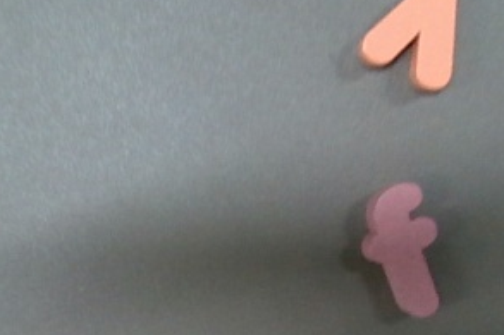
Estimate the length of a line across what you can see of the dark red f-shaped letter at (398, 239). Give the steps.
Actual size: about 3.2 cm
Edge pixels: (397, 184), (400, 311)
Apparent size = sqrt((400 - 397)^2 + (311 - 184)^2) = 127 px
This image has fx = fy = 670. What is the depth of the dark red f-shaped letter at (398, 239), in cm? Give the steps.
Distance from the camera = focal length * actual size / apparent size = 670 * 3.2 / 127 = 16.9 cm
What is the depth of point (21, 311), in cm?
17.1
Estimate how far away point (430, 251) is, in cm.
16.8
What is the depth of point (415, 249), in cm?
16.1
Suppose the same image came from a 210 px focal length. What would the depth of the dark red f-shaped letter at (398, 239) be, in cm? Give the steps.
Distance from the camera = focal length * actual size / apparent size = 210 * 3.2 / 127 = 5.3 cm
